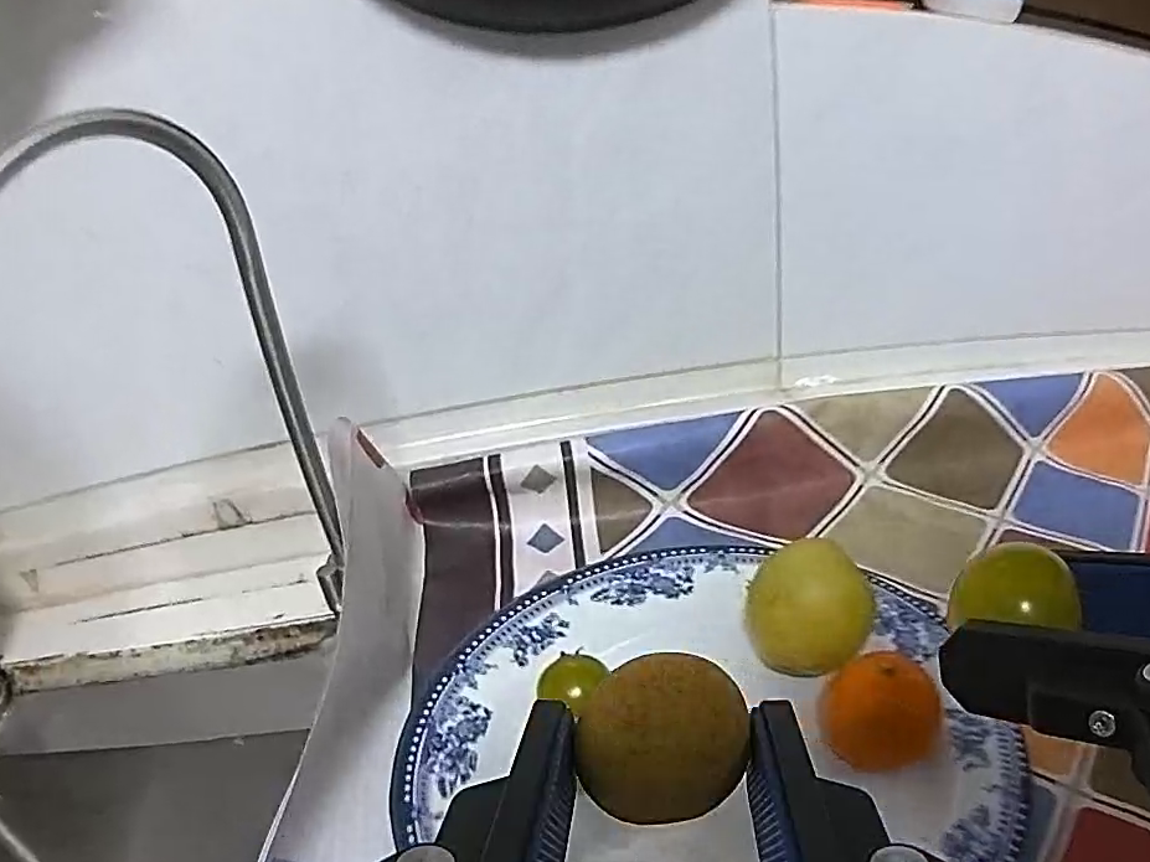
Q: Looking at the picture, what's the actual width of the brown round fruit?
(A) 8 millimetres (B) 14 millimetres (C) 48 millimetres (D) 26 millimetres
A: D
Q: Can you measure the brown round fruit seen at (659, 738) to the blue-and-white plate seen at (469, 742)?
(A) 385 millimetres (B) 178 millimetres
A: B
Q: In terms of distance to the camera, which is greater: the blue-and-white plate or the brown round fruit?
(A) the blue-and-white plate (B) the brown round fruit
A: A
